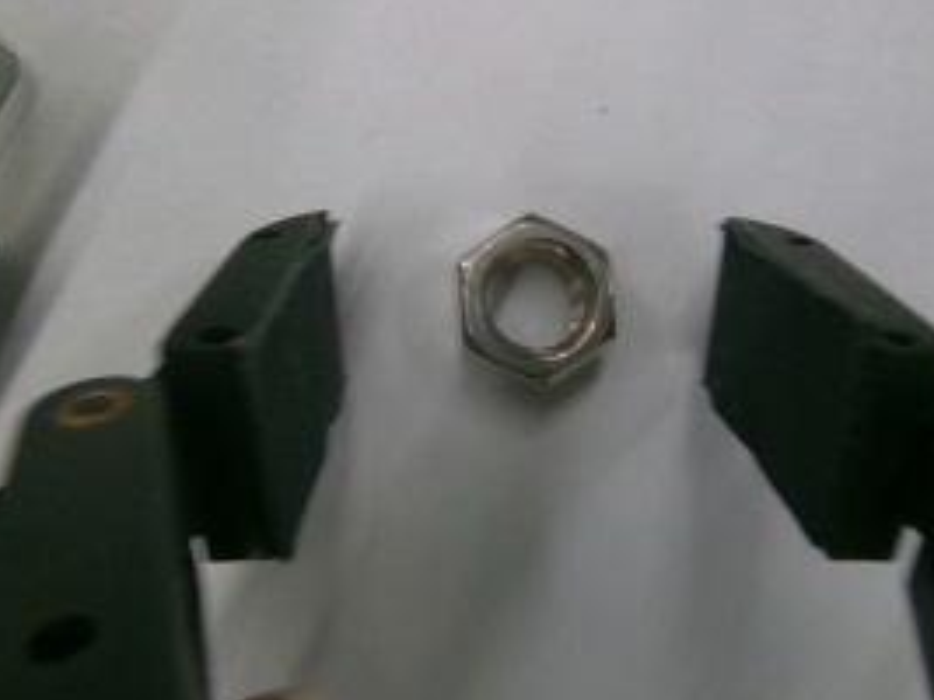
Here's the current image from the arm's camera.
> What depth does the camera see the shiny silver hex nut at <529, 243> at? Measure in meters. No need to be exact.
Approx. 0.10 meters
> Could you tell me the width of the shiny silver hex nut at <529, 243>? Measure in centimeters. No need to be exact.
Approx. 2 centimeters
